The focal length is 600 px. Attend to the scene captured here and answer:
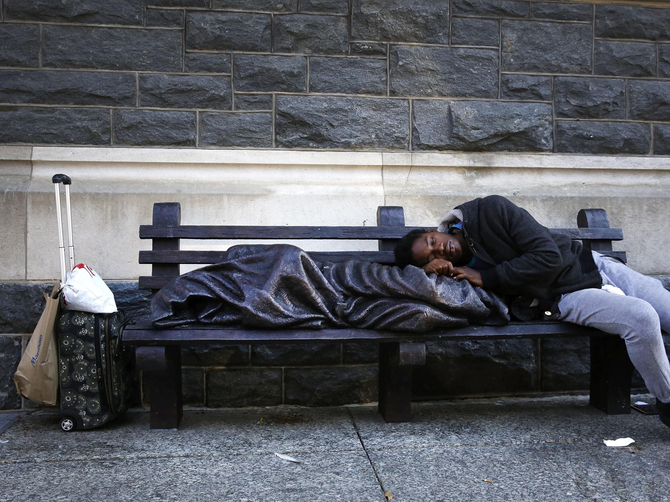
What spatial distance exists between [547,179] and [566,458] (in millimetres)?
2151

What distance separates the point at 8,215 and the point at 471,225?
2843 mm

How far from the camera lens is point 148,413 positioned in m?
3.50

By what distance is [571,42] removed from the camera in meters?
4.15

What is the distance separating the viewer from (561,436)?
2943mm

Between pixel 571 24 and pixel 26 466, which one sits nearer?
pixel 26 466

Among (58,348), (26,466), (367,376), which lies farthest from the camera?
(367,376)

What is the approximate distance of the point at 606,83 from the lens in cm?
418

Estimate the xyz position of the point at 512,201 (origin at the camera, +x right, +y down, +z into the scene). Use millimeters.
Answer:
(1227, -342, 4148)

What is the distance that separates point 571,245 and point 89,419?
2.80m

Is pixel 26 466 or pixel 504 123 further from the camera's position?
pixel 504 123

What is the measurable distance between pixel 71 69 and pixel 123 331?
5.92 ft

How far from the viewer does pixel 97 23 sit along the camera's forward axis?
12.5 feet

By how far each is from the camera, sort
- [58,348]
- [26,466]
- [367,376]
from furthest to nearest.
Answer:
[367,376] → [58,348] → [26,466]

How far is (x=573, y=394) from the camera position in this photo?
3.96 meters

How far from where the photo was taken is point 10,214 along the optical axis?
3.75 meters

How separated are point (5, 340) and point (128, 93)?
5.61 feet

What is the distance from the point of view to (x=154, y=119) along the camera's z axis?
3.87 meters

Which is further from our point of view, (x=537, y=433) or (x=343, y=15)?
(x=343, y=15)

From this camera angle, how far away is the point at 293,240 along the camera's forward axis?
3941mm

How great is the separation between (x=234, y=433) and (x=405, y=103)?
2394 mm

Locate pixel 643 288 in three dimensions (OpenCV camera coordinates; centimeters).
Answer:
(168, 21, 327)

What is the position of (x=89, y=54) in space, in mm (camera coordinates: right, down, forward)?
(-1560, -1254, 3811)
